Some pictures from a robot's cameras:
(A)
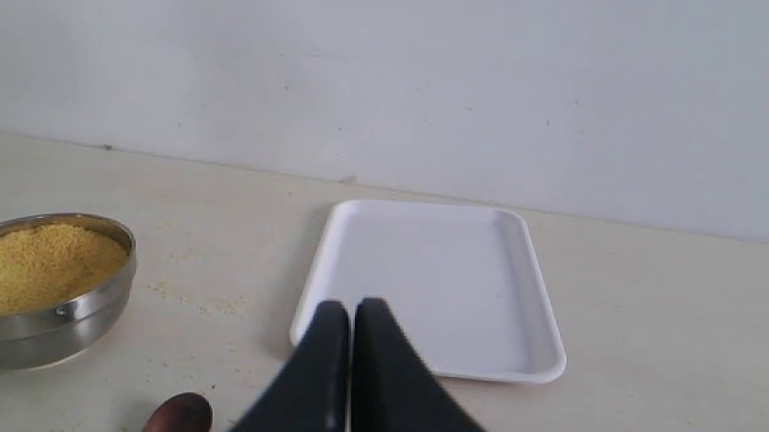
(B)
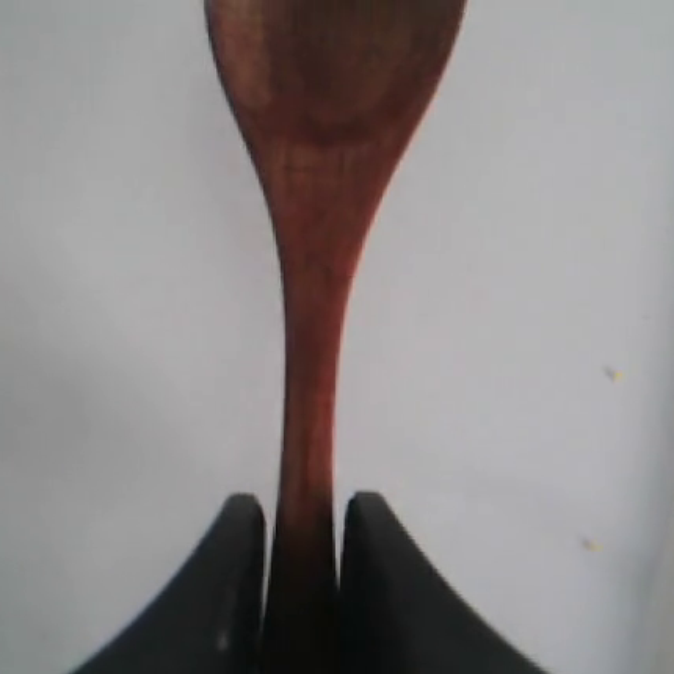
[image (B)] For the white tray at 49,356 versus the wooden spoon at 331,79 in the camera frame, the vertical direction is down.
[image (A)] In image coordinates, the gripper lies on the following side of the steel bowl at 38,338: right.
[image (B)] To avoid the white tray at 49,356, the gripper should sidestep right.
